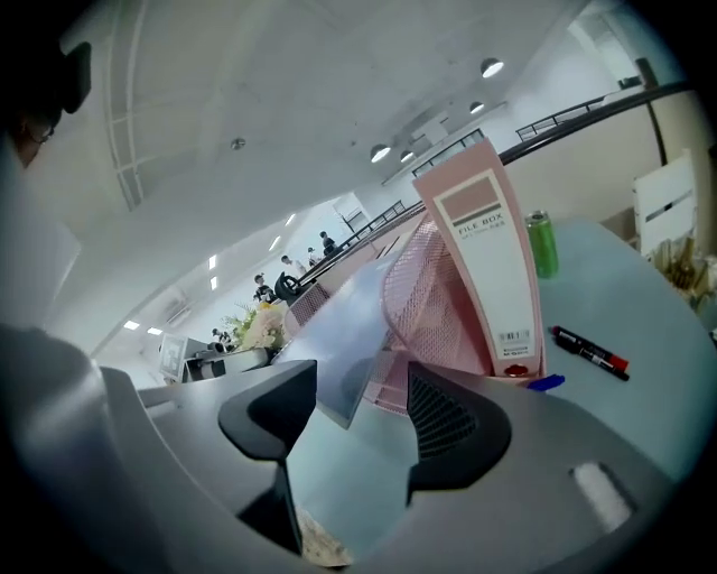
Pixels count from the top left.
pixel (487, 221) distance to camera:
0.3 feet
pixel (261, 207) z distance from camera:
8.5 feet
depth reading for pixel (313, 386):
0.3 feet
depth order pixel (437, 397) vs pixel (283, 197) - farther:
pixel (283, 197)
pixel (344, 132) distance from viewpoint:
10.9 feet
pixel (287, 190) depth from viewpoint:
9.6 feet
